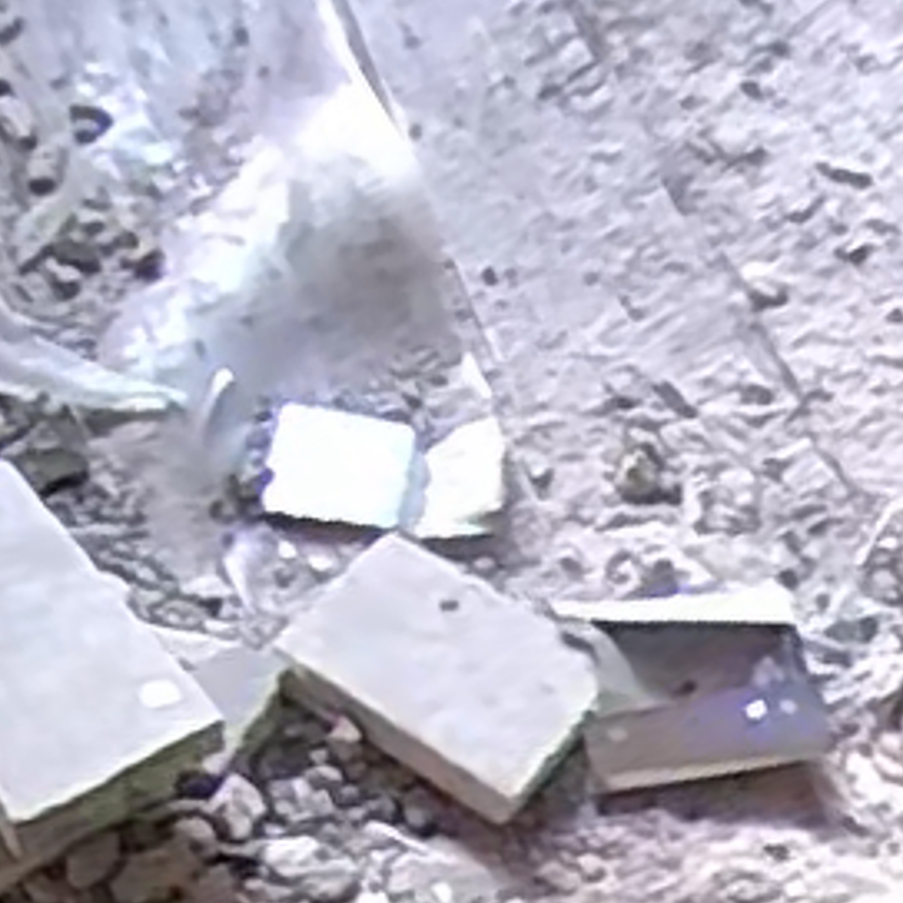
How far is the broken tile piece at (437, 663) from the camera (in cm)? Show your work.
Edge pixels: (325, 584), (565, 756)
Physical span ≈ 10.4 cm
Apparent span = √((565 - 325)² + (756 - 584)²) = 295 px
Focal length ≈ 1870 px
Distance = focal length · physical span / apparent span = 1870 · 10.4 / 295 = 65.9 cm
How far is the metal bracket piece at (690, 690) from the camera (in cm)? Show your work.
Edge pixels: (584, 739), (823, 704)
Physical span ≈ 8.5 cm
Apparent span = √((823 - 584)² + (739 - 704)²) = 242 px
Distance = focal length · physical span / apparent span = 1870 · 8.5 / 242 = 65.7 cm
